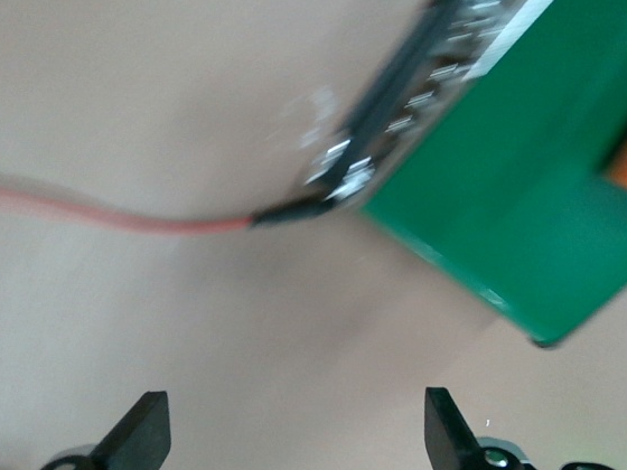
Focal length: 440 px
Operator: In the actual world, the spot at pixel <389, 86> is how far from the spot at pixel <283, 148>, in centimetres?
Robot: around 8.2 centimetres
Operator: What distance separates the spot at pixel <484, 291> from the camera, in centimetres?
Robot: around 23.4 centimetres
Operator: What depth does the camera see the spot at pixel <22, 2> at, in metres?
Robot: around 0.222 metres
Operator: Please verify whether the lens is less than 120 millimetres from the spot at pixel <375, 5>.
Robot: no
